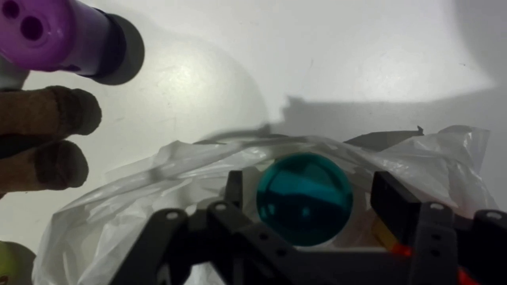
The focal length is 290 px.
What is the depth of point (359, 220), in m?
0.205
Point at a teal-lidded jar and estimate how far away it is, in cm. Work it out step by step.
Pixel: (305, 201)
Edges: (268, 167), (343, 228)
Size in the image = sqrt((343 - 268)**2 + (228 - 167)**2) = 97 px
Physical size ~ 5.2 cm
Depth = focal length * physical size / size in the image = 290 * 5.2 / 97 = 15.5 cm
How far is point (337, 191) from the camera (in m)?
0.156
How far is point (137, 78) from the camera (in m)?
0.202
